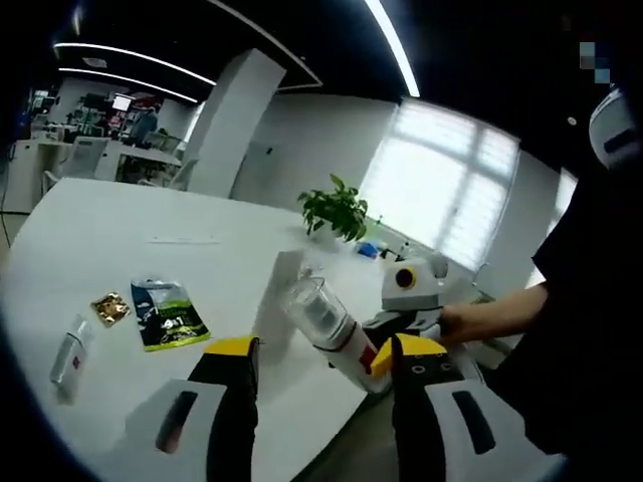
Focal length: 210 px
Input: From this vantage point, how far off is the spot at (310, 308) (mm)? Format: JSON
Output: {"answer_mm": 119}
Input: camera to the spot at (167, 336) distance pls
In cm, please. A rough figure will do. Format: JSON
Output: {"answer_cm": 23}
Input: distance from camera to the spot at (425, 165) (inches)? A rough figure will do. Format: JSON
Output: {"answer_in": 90}
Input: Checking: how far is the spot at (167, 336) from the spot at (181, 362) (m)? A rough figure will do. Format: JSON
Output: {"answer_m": 0.05}
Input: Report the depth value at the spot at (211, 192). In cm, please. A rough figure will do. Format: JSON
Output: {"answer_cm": 280}
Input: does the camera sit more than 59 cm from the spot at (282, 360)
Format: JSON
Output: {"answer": false}
